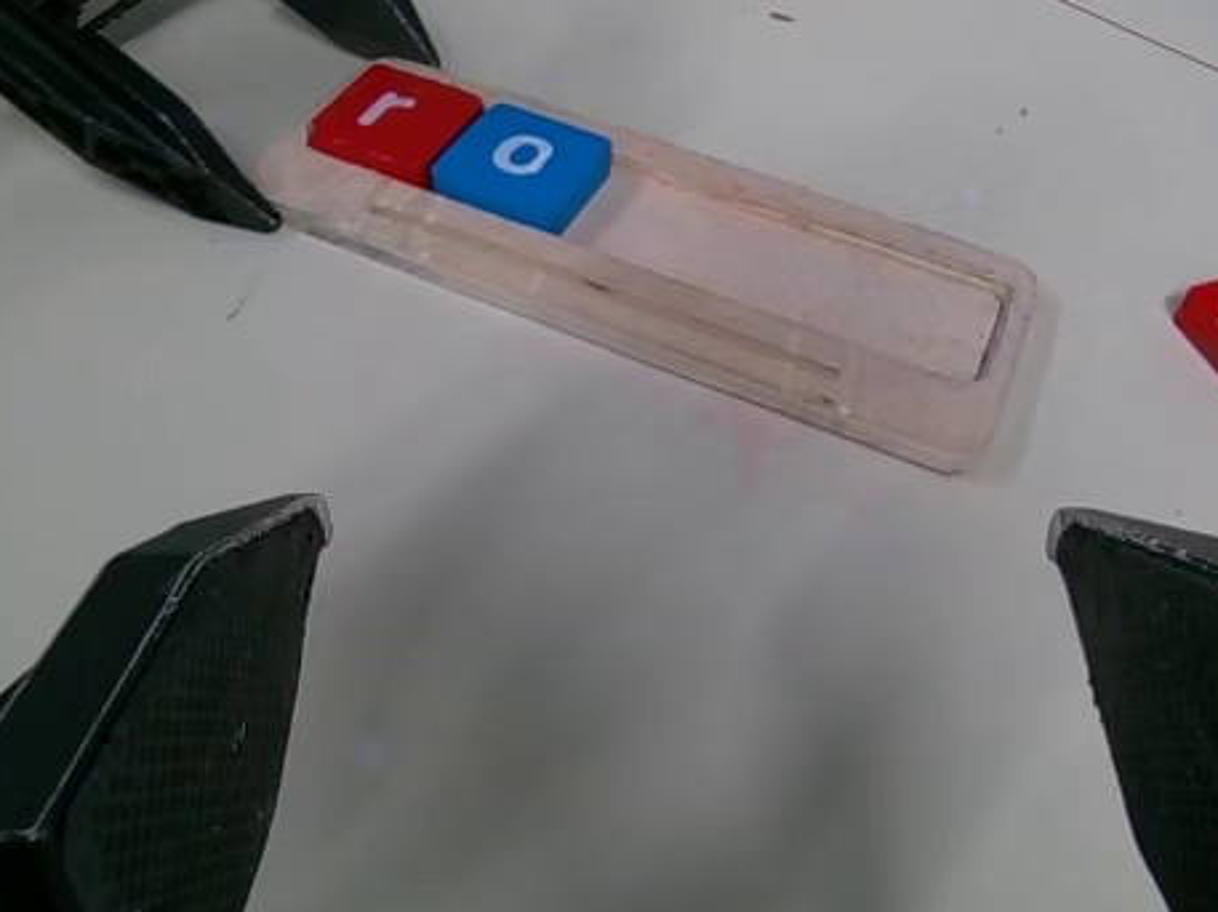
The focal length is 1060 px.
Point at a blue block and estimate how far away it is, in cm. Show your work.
Location: (523, 166)
Edges: (458, 144), (597, 190)
Size in the image = √((597 - 458)² + (190 - 144)²) = 146 px
Physical size ≈ 3.2 cm
Distance from the camera = focal length × physical size / size in the image = 1060 × 3.2 / 146 = 23.2 cm
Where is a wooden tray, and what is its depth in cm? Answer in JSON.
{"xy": [867, 326], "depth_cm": 21.3}
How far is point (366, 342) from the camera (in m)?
0.215
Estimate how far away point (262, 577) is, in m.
0.087
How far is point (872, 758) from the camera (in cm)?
16.7
